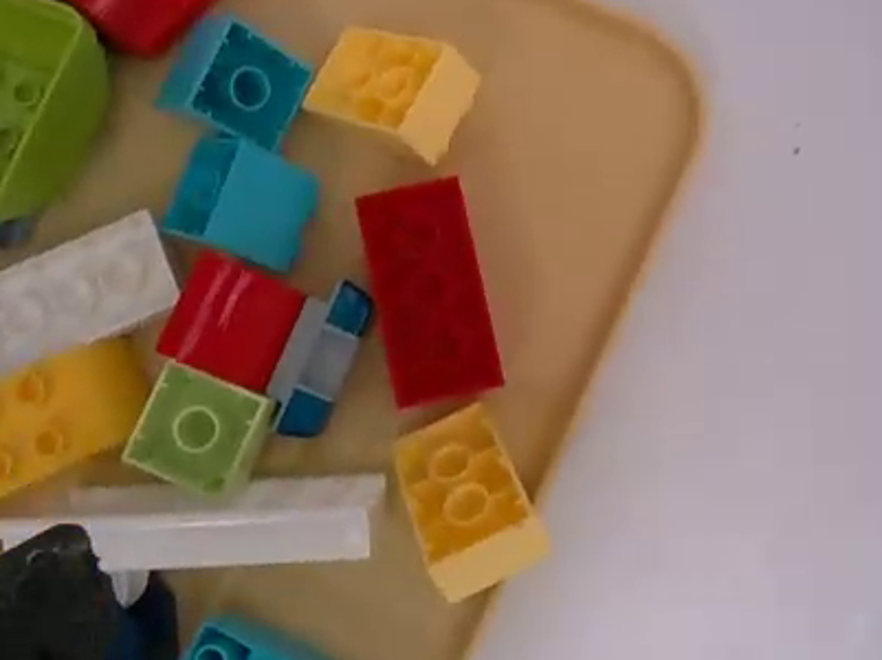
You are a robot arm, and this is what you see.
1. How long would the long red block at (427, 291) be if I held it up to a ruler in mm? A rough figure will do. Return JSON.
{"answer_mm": 65}
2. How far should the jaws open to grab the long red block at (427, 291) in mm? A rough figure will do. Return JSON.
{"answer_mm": 32}
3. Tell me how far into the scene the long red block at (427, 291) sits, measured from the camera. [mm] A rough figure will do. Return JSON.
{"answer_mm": 255}
